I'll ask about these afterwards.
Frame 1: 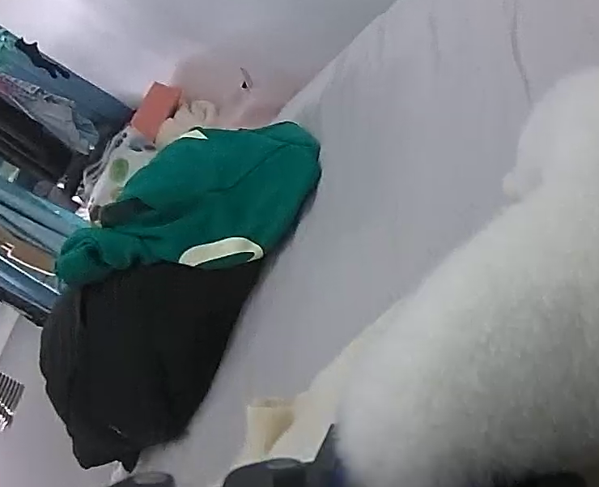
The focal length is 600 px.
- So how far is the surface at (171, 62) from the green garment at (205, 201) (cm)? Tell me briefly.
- Somewhere around 166.3 cm.
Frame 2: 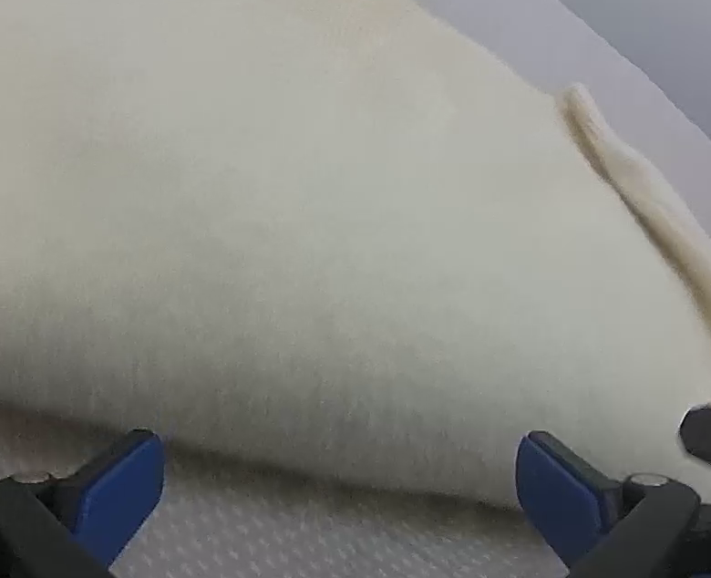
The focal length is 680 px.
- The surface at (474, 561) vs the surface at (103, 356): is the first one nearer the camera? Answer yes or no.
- No
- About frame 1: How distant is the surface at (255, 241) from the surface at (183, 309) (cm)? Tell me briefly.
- About 12.3 cm.
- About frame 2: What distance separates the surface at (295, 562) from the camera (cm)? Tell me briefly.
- Maybe 19.5 cm.
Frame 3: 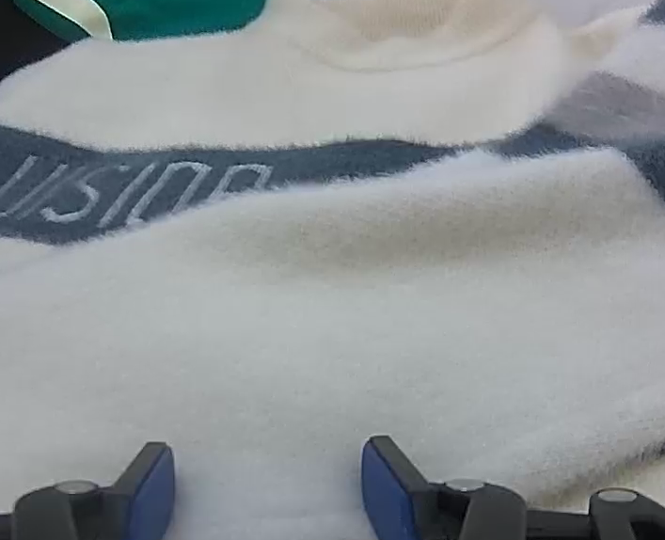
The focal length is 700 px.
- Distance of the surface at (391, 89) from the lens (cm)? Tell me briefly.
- Depth: 35.0 cm.
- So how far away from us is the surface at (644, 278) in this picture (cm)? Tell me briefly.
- Roughly 18.1 cm.
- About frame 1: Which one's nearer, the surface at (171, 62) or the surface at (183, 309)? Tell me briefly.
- The surface at (183, 309) is the nearer one.
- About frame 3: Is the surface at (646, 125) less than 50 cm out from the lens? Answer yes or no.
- Yes
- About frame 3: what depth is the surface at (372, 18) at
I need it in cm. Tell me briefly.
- Around 39.9 cm.
